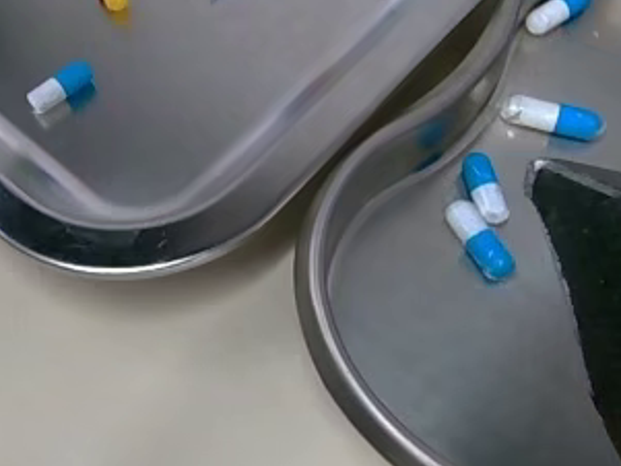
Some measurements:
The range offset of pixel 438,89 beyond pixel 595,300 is 0.109 meters.
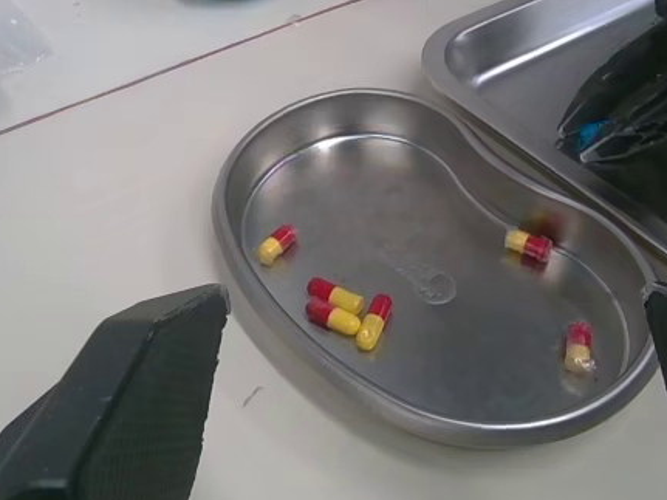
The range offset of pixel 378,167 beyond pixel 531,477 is 0.098 meters.
